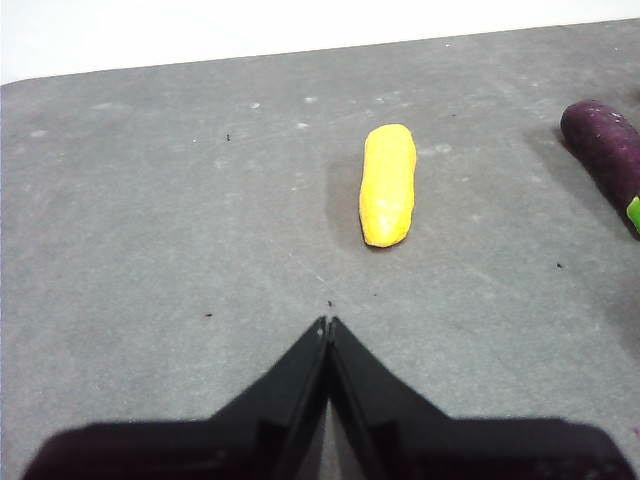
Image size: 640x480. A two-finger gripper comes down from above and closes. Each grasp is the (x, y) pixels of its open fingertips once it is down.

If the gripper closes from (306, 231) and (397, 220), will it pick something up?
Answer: No

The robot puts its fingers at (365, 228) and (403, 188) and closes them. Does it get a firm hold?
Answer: No

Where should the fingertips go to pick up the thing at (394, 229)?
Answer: [[348, 191], [427, 193]]

